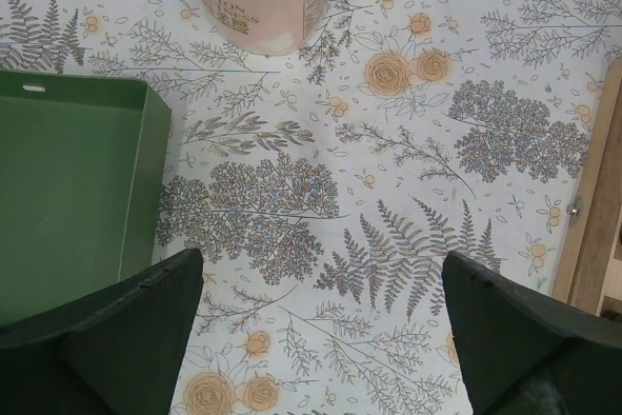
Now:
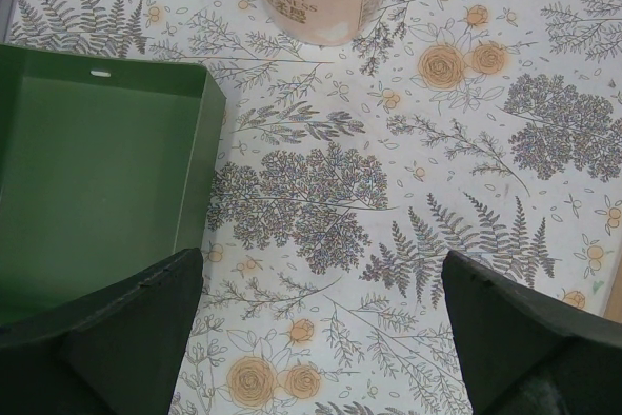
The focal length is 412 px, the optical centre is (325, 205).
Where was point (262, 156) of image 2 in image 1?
[211, 168]
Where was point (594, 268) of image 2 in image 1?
[537, 265]
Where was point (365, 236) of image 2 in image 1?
[318, 245]
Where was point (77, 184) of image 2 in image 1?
[15, 204]
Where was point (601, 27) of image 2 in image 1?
[536, 35]
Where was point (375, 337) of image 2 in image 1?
[331, 345]
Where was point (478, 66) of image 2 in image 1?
[422, 73]
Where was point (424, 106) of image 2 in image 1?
[372, 114]
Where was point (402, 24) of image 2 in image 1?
[347, 33]
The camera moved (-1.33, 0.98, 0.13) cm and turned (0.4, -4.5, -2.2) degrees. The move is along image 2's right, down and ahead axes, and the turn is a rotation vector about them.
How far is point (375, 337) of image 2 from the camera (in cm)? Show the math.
In image 1: (331, 345)
Lens distortion: small
Corrected for the turn = (331, 345) rotated by (-0.4, 4.5, 2.2) degrees = (358, 349)
Parallax in x = 358 − 375 = -17 px
Pixels from centre = 358 − 325 = 33 px
Depth = (focal length × move right − pixels from centre × move ahead) ÷ parallax = (412 × (-1.33) − 33 × 0.13) ÷ (-17) = (-547.96 − 4.29) ÷ (-17) = -552.25 ÷ (-17) = 32.5 cm
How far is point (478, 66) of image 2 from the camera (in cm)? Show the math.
In image 1: (422, 73)
Lens distortion: small
Corrected for the turn = (422, 73) rotated by (-0.4, 4.5, 2.2) degrees = (462, 78)
Parallax in x = 462 − 478 = -16 px
Pixels from centre = 462 − 325 = 137 px
Depth = (focal length × move right − pixels from centre × move ahead) ÷ parallax = (412 × (-1.33) − 137 × 0.13) ÷ (-16) = (-547.96 − 17.81) ÷ (-16) = -565.77 ÷ (-16) = 35.4 cm
